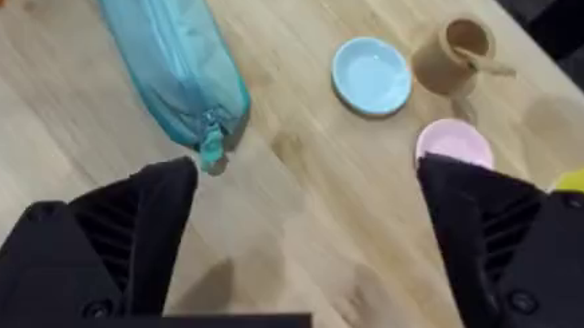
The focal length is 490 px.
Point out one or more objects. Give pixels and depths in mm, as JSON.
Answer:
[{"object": "smooth wooden cup", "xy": [456, 59], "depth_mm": 430}, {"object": "glossy light-blue dish", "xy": [373, 75], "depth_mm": 464}]

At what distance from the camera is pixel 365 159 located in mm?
448

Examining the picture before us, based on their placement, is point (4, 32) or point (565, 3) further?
point (565, 3)

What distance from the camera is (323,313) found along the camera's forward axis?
405 millimetres

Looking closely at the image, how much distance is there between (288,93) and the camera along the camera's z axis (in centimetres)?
45.1

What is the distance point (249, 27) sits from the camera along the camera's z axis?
0.461 metres

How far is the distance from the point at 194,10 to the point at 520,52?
0.355 m

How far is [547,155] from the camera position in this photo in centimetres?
49.0

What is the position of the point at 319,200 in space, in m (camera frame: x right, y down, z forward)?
(0.024, 0.031, 0.429)

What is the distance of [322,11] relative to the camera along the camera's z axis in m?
0.483

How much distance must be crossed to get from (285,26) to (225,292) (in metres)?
0.252

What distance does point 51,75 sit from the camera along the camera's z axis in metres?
0.412

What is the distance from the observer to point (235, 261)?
401 mm

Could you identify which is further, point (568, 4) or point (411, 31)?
point (568, 4)

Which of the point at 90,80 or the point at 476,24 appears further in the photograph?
the point at 476,24

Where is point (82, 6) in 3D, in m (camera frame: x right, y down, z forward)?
(-0.187, -0.141, 0.434)

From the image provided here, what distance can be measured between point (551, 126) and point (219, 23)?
0.354 m

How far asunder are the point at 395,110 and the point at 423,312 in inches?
7.07
